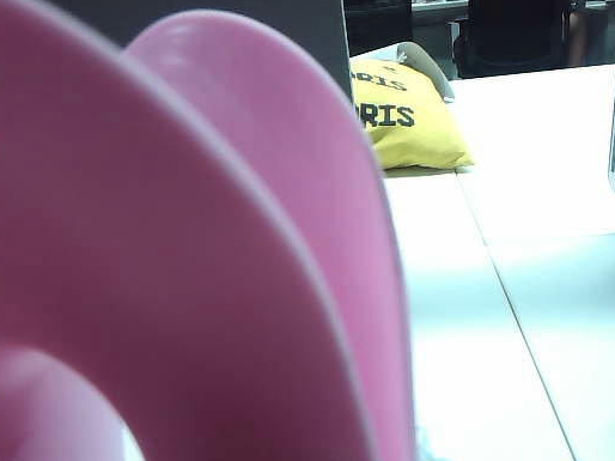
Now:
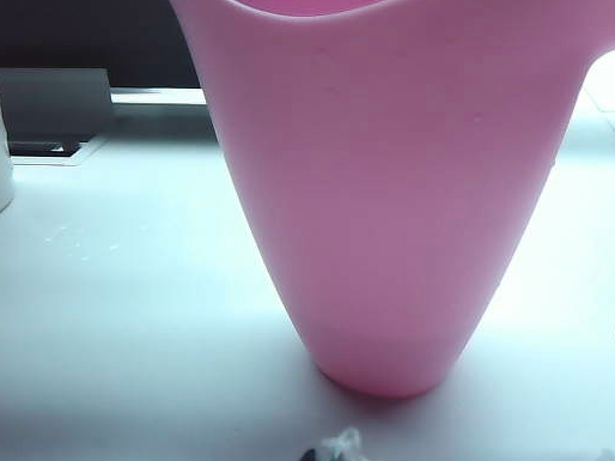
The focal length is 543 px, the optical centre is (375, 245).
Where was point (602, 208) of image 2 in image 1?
[459, 435]
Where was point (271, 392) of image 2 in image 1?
out of view
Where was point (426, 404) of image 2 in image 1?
out of view
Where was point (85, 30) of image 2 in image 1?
out of view
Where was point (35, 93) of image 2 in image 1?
out of view
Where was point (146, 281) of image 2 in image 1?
out of view
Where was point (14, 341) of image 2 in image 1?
out of view
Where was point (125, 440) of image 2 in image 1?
out of view
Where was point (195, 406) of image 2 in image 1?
out of view
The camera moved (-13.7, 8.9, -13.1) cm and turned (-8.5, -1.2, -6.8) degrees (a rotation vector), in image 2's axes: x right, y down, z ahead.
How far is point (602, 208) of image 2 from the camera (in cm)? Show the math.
In image 1: (459, 435)
Lens distortion: small
Corrected for the turn = (459, 435) rotated by (8.5, 1.2, 6.8) degrees = (449, 358)
Parallax in x = 449 - 602 = -153 px
Pixels from centre = 449 - 375 = 74 px
Depth = (focal length · move right - pixels from centre · move ahead) / parallax = (543 · (-13.7) - 74 · (-13.1)) / (-153) = (-7439.1 - (-969.4)) / (-153) = -6469.7 / (-153) = 42.3 cm
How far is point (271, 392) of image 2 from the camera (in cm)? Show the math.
In image 1: out of view, so can't triangulate
Depth ≈ 27.6 cm
